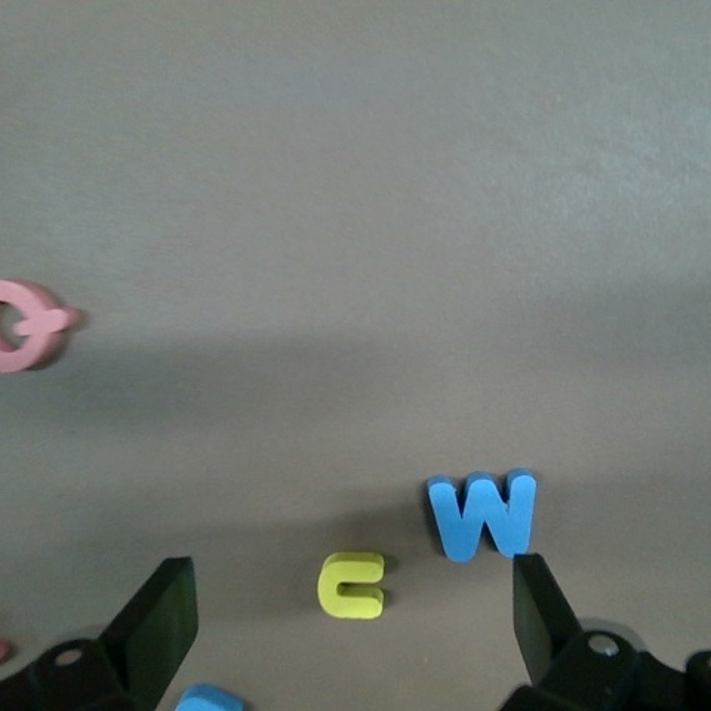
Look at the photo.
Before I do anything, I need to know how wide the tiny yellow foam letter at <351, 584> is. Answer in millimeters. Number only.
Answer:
24
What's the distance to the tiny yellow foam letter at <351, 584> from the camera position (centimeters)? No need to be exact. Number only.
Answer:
22
